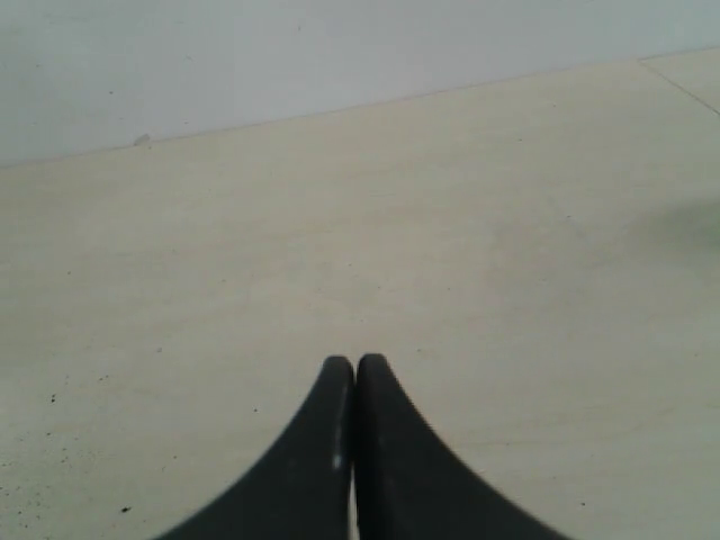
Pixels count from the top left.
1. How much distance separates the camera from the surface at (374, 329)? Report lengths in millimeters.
The surface at (374, 329) sits about 365 millimeters away.
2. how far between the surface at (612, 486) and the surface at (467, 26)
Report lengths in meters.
~0.502 meters
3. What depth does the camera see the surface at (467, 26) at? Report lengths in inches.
Estimated at 24.2 inches.
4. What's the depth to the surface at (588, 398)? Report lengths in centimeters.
I'd estimate 30.0 centimeters.
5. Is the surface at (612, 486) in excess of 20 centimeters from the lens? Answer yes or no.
yes
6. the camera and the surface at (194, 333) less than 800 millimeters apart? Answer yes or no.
yes
